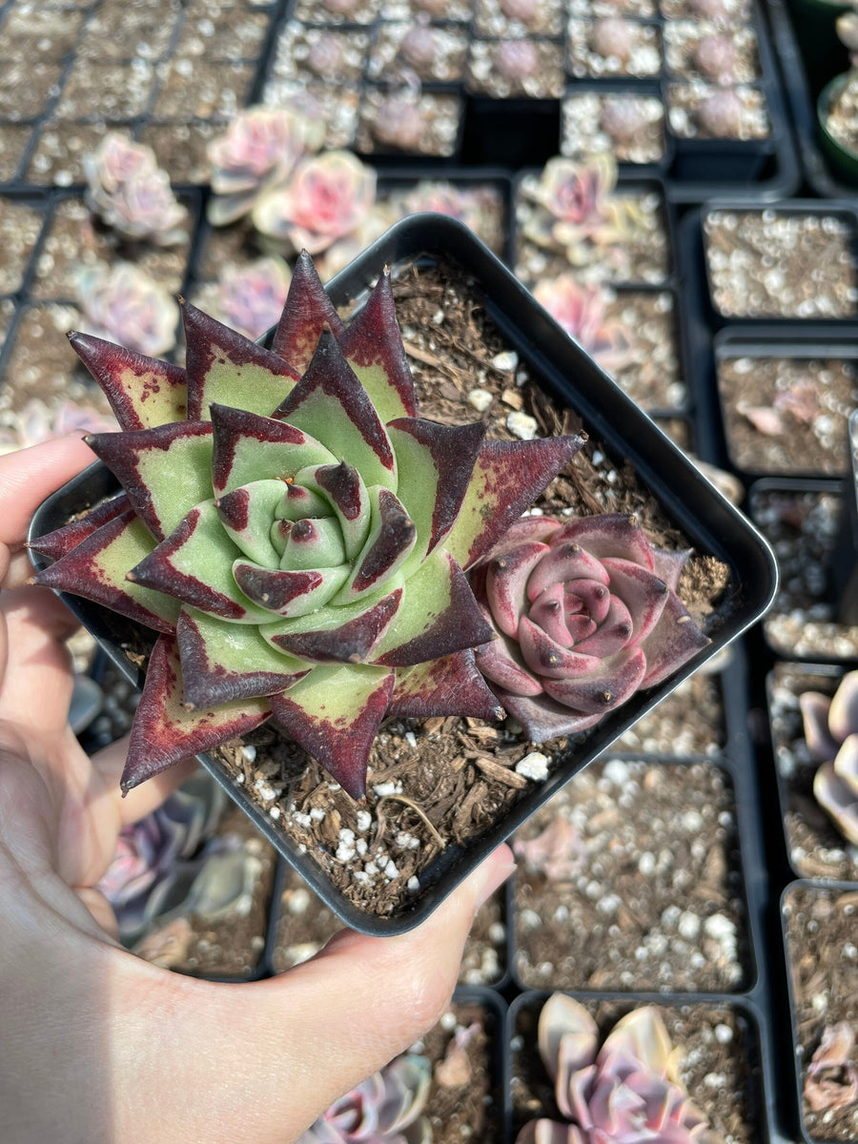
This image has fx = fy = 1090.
A string stretched from the pointed succulent leaf at pixel [339, 414] to the pale pink succulent at pixel [579, 620] would measure 5 cm.
Between the point at [609, 439] and the succulent rosette at pixel [293, 533], the distance is 8 cm.
Looking through the camera, the succulent rosette at pixel [293, 533] is about 17 cm away.
